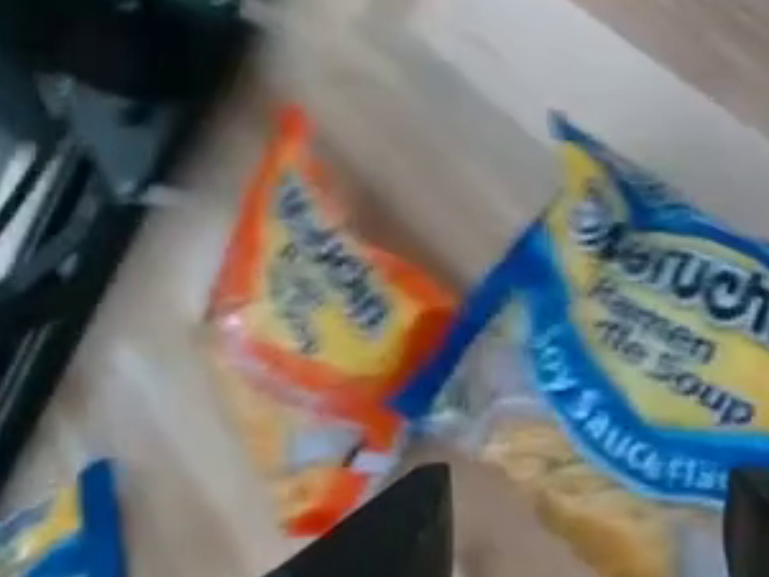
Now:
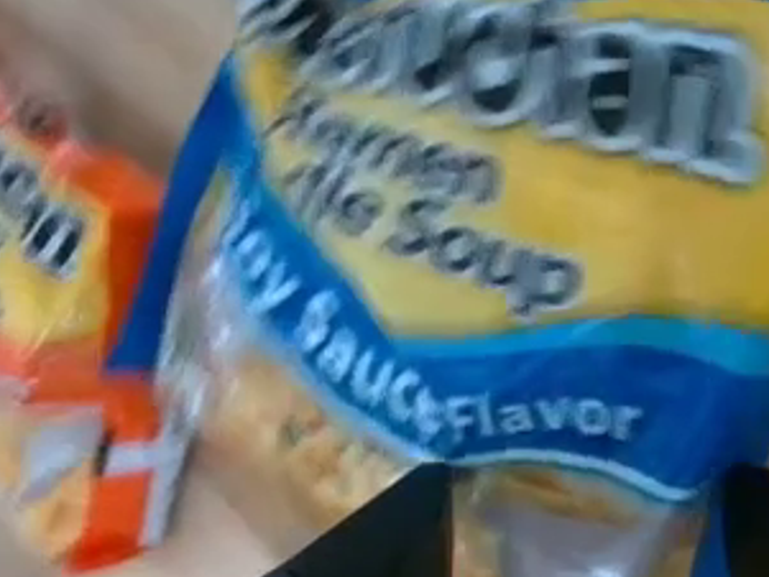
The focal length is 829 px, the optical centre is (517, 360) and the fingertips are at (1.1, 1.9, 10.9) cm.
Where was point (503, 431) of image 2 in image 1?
[696, 486]
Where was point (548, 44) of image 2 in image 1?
[760, 295]
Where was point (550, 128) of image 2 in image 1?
[752, 335]
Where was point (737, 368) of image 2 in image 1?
out of view
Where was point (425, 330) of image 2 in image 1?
[663, 422]
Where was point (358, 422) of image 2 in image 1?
[605, 466]
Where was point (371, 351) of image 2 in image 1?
[618, 428]
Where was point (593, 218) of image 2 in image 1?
[767, 384]
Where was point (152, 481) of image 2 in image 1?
[371, 480]
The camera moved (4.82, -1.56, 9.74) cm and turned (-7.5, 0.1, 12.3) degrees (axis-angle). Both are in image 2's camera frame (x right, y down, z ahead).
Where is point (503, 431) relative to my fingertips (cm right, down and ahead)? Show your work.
In image 1: (696, 486)
Lens distortion: small
Without the rotation = (696, 486) rotated by (7.5, -0.1, -12.3) degrees = (704, 337)
Disparity in x = 704 - 503 = 201 px
Pixels from centre = 704 - 517 = 187 px
Depth = (focal length * move right - pixels from centre * move ahead) / disparity = (829 * 4.82 - 187 * 9.74) / 201 = (3995.78 - 1821.38) / 201 = 2174.4 / 201 = 10.8 cm
Right of the camera = (x - centre x) * depth / focal length = (503 - 517) * 10.8 / 829 = -0.2 cm
Down from the camera = (y - centre y) * depth / focal length = (431 - 360) * 10.8 / 829 = 0.9 cm
Offset = (right, down, depth) - fingertips = (-0.2, 0.9, 10.8) - (1.1, 1.9, 10.9) = (-1.3, -1.0, -0.1) cm
Between the fingers? yes
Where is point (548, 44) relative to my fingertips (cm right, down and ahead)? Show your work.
In image 1: (760, 295)
Lens distortion: small
Without the rotation = (760, 295) rotated by (7.5, -0.1, -12.3) degrees = (732, 133)
Disparity in x = 732 - 548 = 184 px
Pixels from centre = 732 - 517 = 215 px
Depth = (focal length * move right - pixels from centre * move ahead) / disparity = (829 * 4.82 - 215 * 9.74) / 184 = (3995.78 - 2094.1) / 184 = 1901.68 / 184 = 10.3 cm
Right of the camera = (x - centre x) * depth / focal length = (548 - 517) * 10.3 / 829 = 0.4 cm
Down from the camera = (y - centre y) * depth / focal length = (44 - 360) * 10.3 / 829 = -3.9 cm
Offset = (right, down, depth) - fingertips = (0.4, -3.9, 10.3) - (1.1, 1.9, 10.9) = (-0.7, -5.8, -0.6) cm
Between the fingers? no
